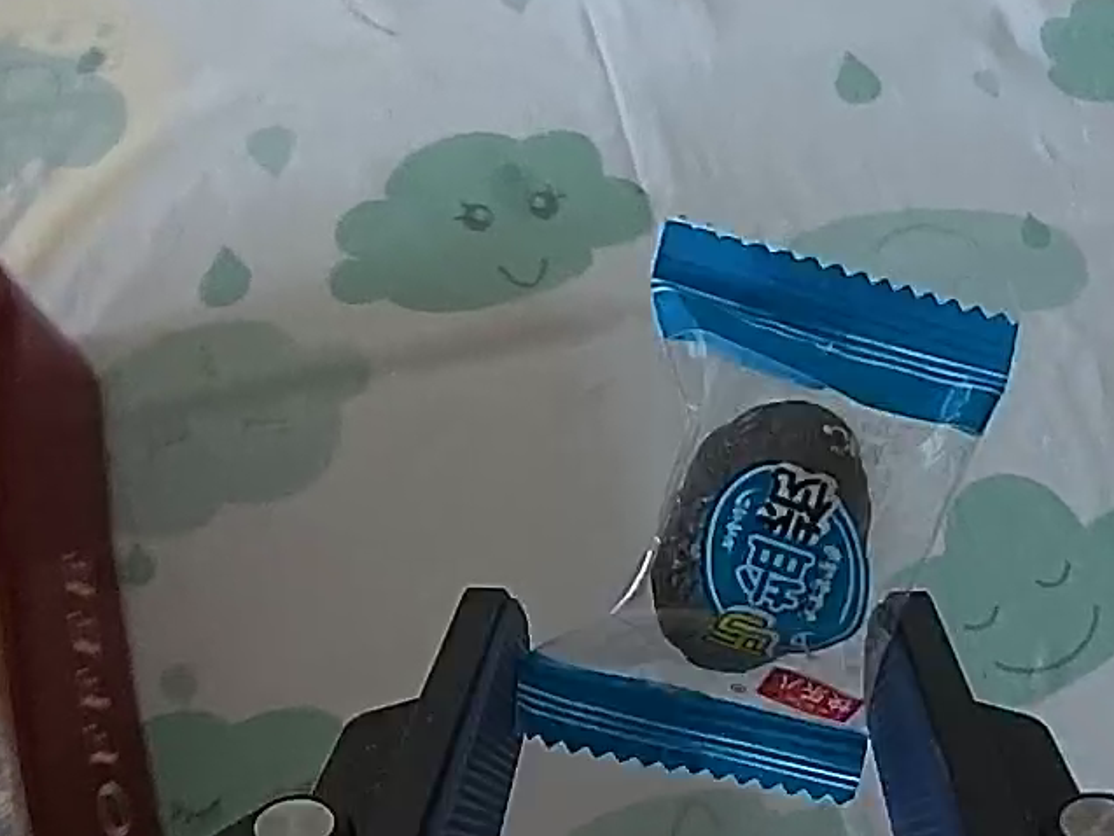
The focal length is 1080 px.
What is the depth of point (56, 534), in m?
0.159
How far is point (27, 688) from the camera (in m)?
0.131
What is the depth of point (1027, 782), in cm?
8.0
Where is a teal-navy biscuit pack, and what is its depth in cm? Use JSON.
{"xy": [838, 394], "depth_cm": 12.1}
